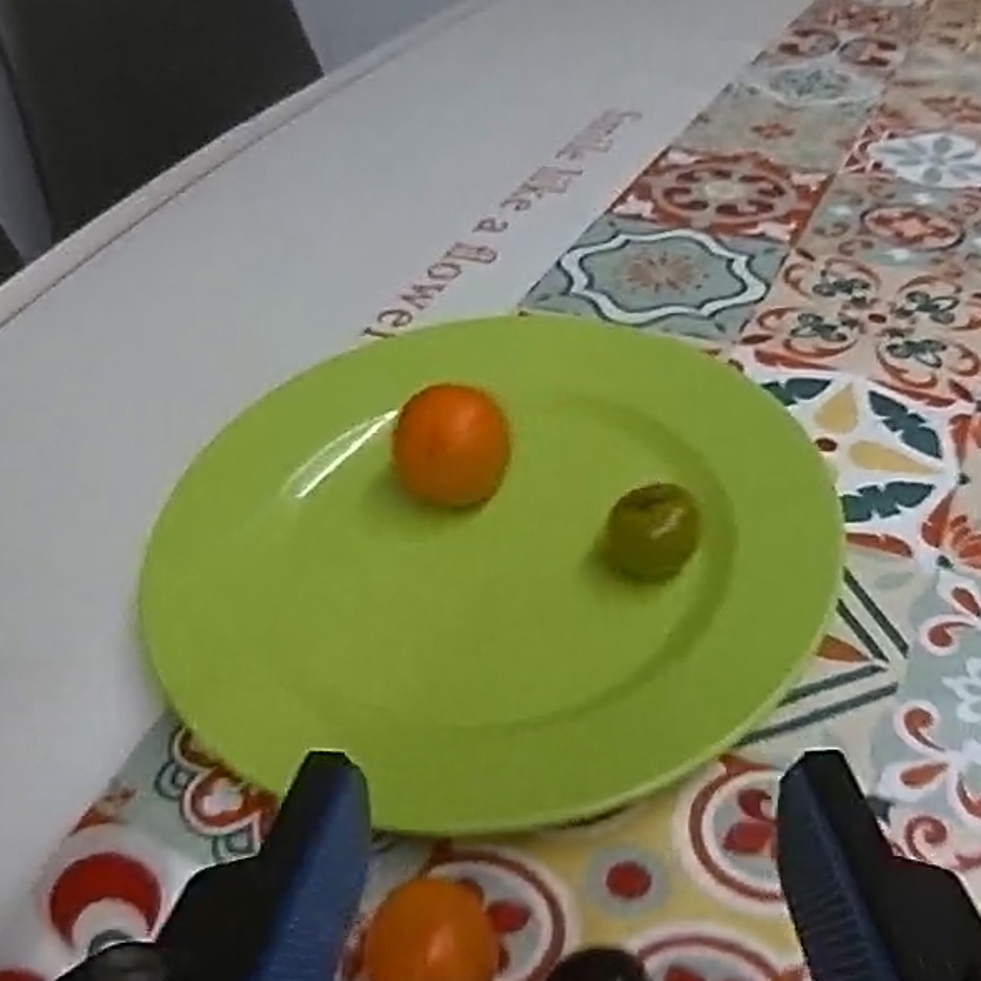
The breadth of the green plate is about twenty-two centimetres.
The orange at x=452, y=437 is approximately four centimetres in width.
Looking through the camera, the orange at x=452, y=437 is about thirty-three centimetres away.
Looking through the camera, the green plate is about twenty-nine centimetres away.
